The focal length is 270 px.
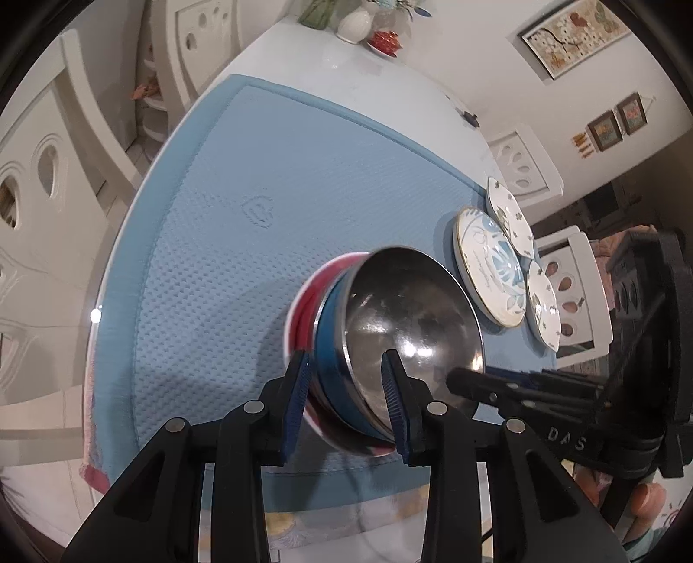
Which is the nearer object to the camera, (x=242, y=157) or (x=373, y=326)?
(x=373, y=326)

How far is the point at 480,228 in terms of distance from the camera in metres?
0.370

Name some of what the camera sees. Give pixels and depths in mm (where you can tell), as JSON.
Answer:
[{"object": "steel bowl", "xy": [412, 312], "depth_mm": 181}, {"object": "red bowl", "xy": [307, 298], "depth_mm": 150}, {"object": "large flowered plate", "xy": [489, 264], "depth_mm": 362}, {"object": "red dish", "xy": [383, 41]}, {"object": "white vase", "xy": [355, 24]}, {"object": "blue mat", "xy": [259, 195], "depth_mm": 219}]

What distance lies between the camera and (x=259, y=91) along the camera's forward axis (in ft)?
0.852

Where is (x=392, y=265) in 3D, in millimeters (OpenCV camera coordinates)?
(31, -15, 166)

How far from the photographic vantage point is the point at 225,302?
0.585 ft

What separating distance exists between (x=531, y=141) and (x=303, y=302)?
3.186 ft

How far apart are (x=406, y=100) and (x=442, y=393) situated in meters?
0.597

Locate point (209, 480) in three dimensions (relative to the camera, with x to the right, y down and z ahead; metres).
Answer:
(-0.091, 0.130, 0.128)

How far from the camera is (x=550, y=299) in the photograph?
1.467ft

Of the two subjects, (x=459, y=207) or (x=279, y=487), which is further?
(x=459, y=207)

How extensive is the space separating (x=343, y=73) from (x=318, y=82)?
10.4 centimetres

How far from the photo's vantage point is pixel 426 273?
0.173 m

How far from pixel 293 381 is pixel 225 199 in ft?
0.571

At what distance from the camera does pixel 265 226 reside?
0.698ft

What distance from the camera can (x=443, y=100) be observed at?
2.116 ft

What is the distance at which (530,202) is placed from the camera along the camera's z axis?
0.634 m
